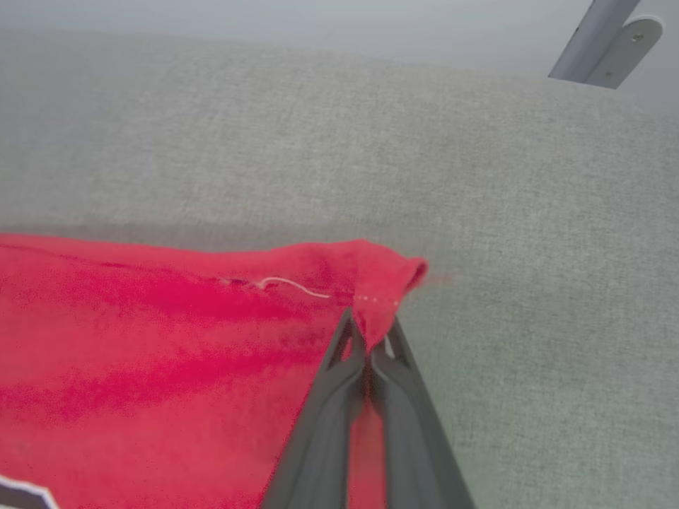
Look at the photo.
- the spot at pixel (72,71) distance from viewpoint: 25.1 centimetres
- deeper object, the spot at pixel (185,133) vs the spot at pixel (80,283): the spot at pixel (185,133)
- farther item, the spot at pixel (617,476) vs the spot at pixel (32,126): the spot at pixel (32,126)
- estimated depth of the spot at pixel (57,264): 18.3 centimetres
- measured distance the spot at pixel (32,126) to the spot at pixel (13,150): 1.9 centimetres
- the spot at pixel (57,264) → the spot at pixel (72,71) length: 16.0 centimetres
